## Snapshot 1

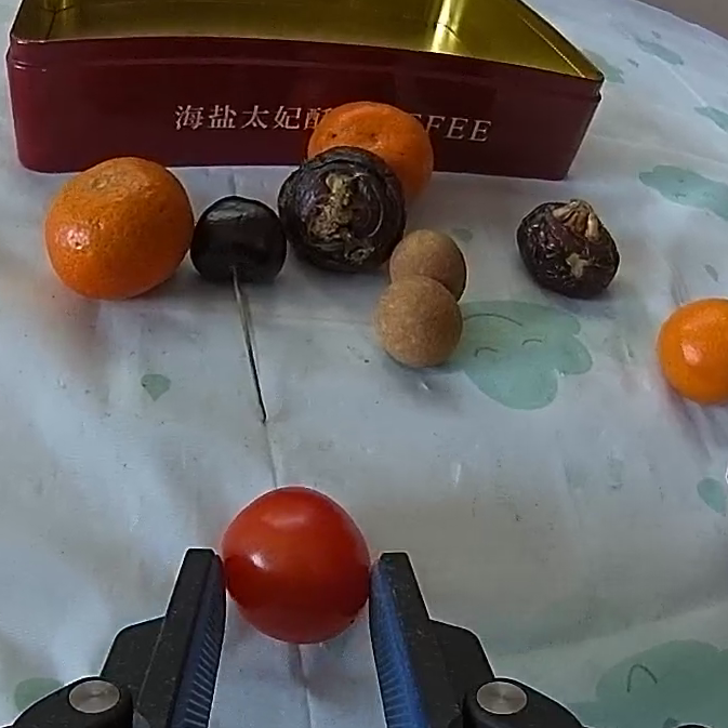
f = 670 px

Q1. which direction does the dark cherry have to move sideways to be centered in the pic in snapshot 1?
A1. Right

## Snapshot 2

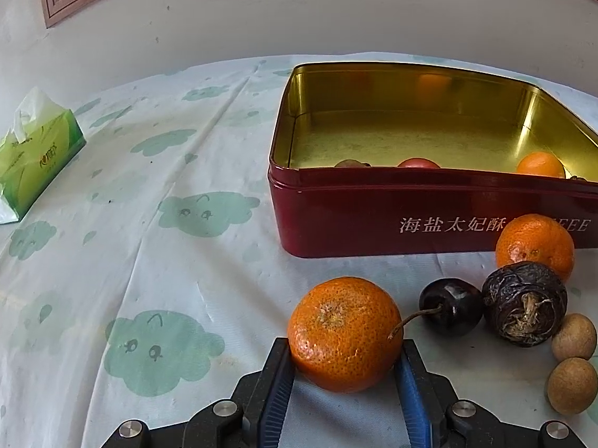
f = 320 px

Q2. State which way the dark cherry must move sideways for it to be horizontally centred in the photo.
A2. Left

